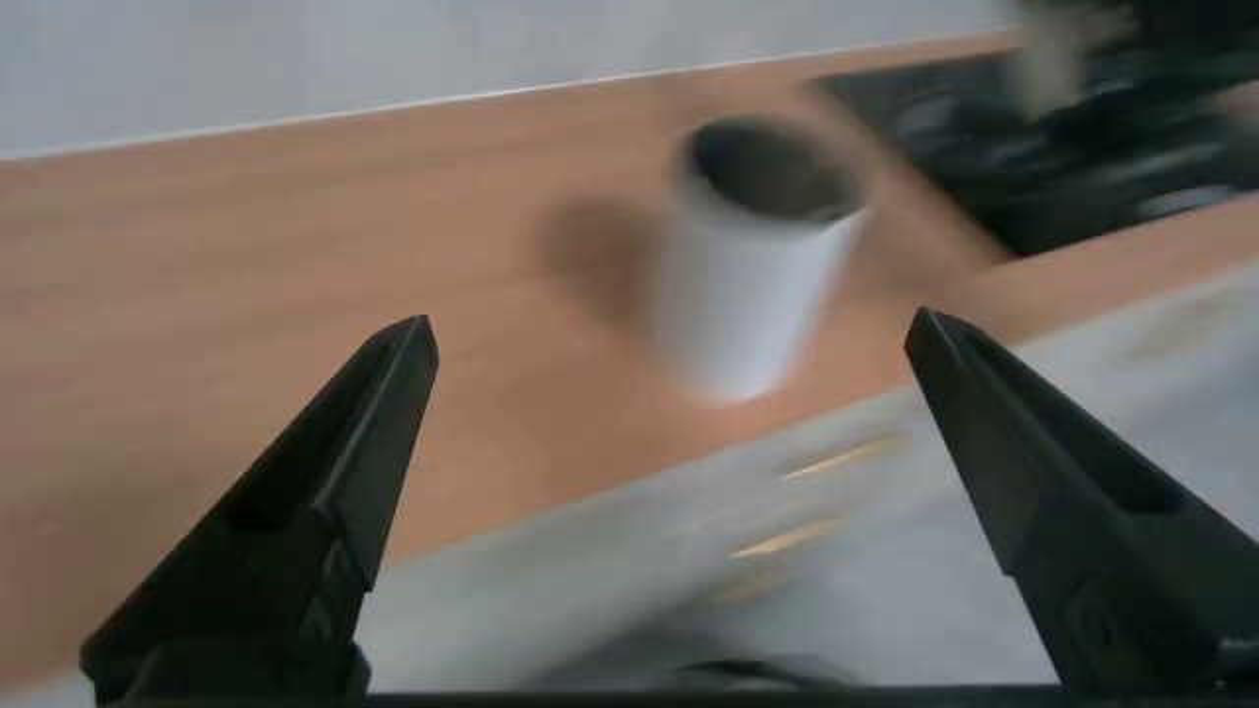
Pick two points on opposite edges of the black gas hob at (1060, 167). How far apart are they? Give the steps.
True size ≈ 49.1 cm
Endpoints: (855, 115), (1206, 204)
Apparent size = √((1206 − 855)² + (204 − 115)²) = 362 px
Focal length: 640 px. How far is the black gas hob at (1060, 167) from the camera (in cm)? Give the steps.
Depth = focal length × true size / apparent size = 640 × 49.1 / 362 = 86.8 cm
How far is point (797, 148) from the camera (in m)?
0.497
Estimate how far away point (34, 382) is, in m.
0.526
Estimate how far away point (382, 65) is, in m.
0.798
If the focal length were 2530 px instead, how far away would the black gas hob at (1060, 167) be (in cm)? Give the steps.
Depth = focal length × true size / apparent size = 2530 × 49.1 / 362 = 343.2 cm
